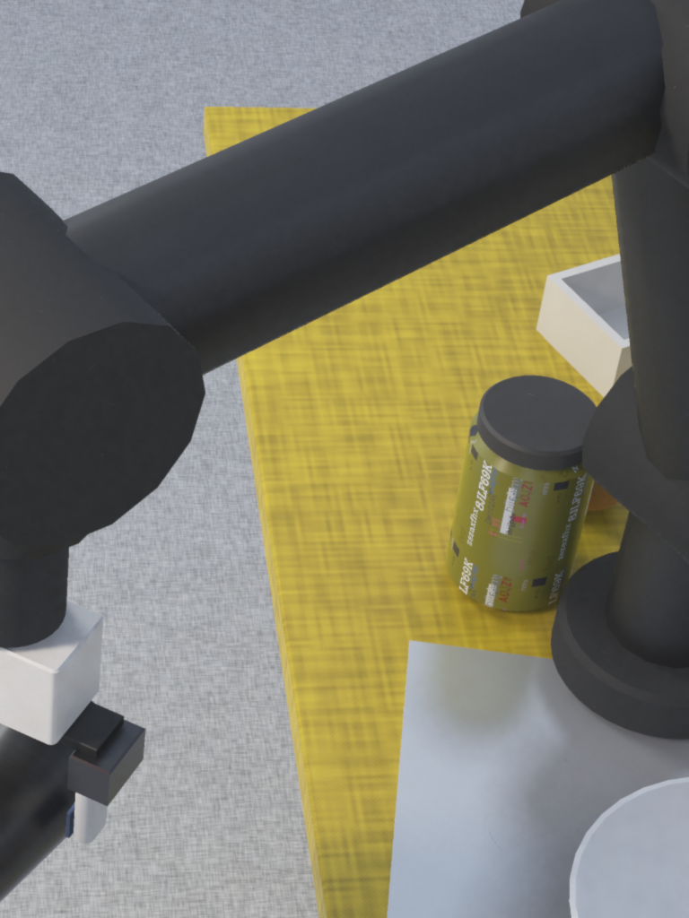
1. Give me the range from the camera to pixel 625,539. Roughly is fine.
126 cm
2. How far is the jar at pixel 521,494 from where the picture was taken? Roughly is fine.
128 cm
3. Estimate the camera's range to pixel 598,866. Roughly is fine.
115 cm
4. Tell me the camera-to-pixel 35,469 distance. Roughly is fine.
79 cm
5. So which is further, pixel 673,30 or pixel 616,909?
pixel 616,909
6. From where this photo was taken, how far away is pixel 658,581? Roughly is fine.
124 cm
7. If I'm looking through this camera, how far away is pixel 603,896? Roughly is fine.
115 cm
